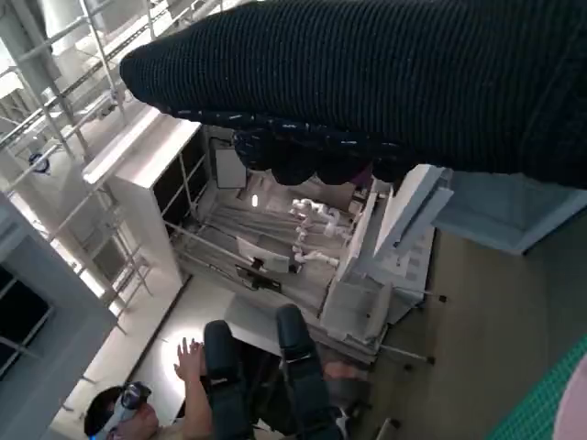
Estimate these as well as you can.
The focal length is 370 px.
Q: Quick one: depth of the surface at (x=235, y=60)? Measure in cm.
A: 7.5
Q: How far from the glove at (x=384, y=82) is the surface at (x=235, y=60)? Measure in cm.
A: 3.1
Q: What's the depth to the glove at (x=384, y=82)? Measure in cm.
A: 6.6
Q: Please compute the straight-line distance between the surface at (x=503, y=115) and the surface at (x=196, y=95). Measure in cm.
A: 6.1
Q: Which is the far one, the surface at (x=196, y=95) or the surface at (x=470, y=60)?
A: surface at (x=196, y=95)
Q: Give me the range from the camera to the surface at (x=242, y=39). Measure in cm.
A: 7.4
Q: Looking at this photo, what's the depth of the surface at (x=514, y=142)? Measure in cm.
A: 6.2
Q: Please verify whether the lens is less than 10 cm from the surface at (x=318, y=89). Return a boolean.
A: True
